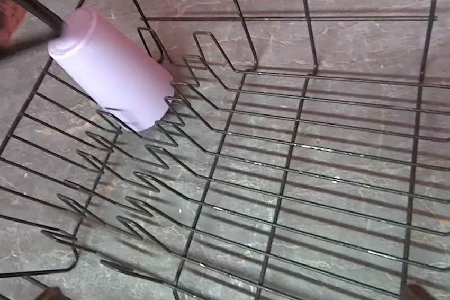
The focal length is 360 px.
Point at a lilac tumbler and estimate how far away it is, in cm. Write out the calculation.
Location: (110, 66)
Opposite edges: (89, 95), (136, 43)
Size in the image = sqrt((136 - 89)**2 + (95 - 43)**2) = 70 px
True size ~ 7.1 cm
Distance = focal length * true size / size in the image = 360 * 7.1 / 70 = 36.5 cm
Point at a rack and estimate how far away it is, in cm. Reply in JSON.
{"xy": [230, 236], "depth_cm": 36.4}
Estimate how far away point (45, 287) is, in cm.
38.3
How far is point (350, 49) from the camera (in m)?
0.41
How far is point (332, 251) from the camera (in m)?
0.33
